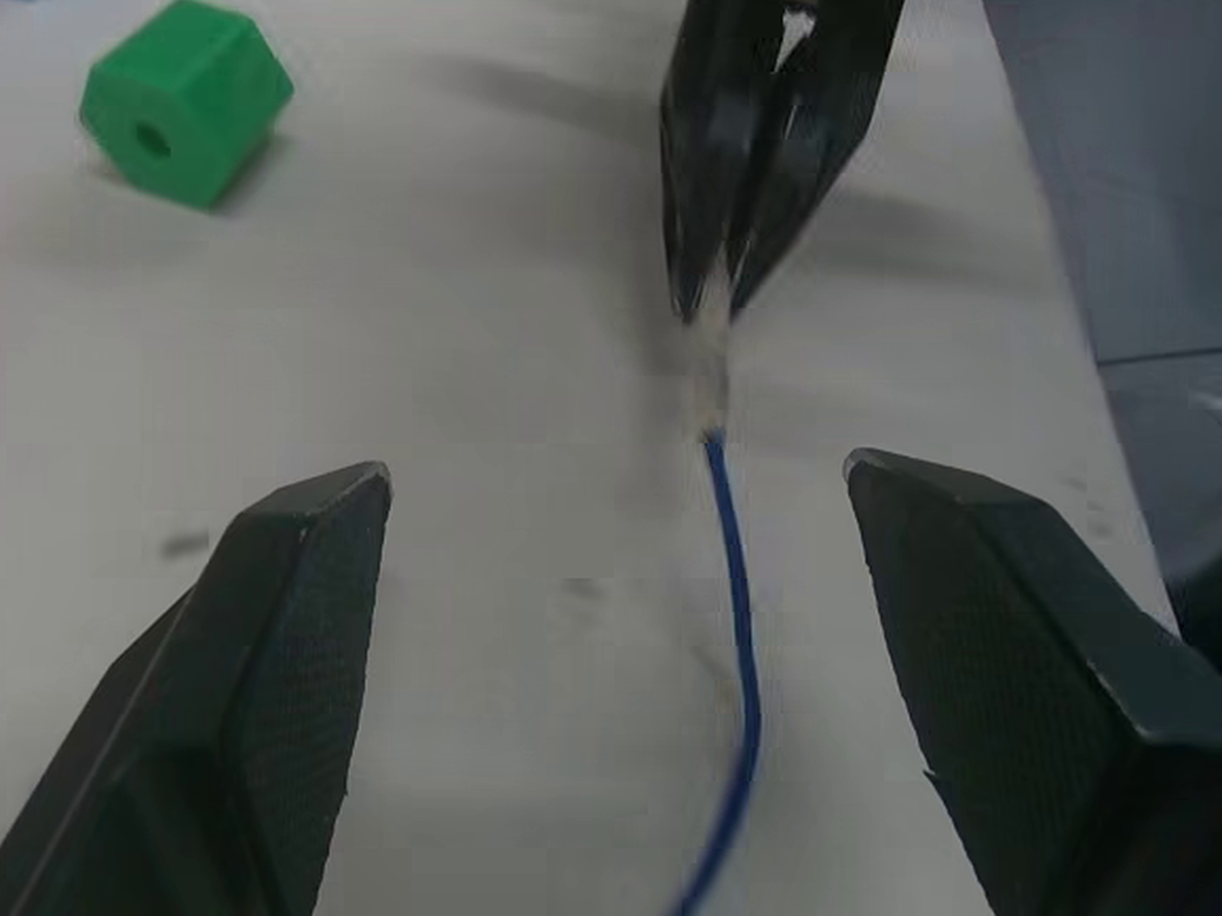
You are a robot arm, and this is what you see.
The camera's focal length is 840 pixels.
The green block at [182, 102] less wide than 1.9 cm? Nope.
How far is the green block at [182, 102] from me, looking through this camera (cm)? 15.3
